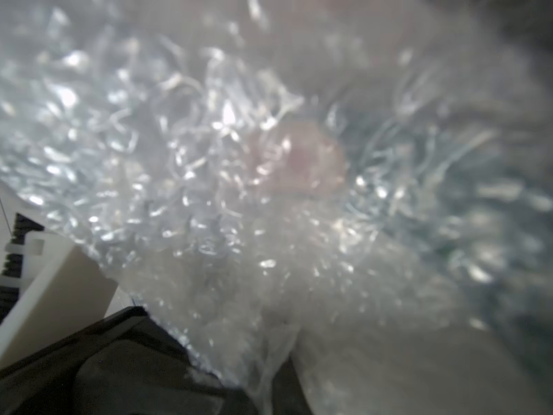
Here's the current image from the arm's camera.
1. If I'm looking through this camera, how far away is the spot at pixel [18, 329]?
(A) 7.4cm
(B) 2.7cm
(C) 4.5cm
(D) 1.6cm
(A) 7.4cm
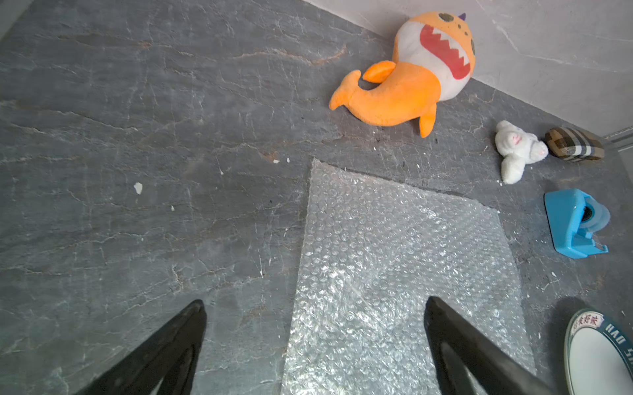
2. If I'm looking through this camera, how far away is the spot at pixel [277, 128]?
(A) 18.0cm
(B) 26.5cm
(B) 26.5cm
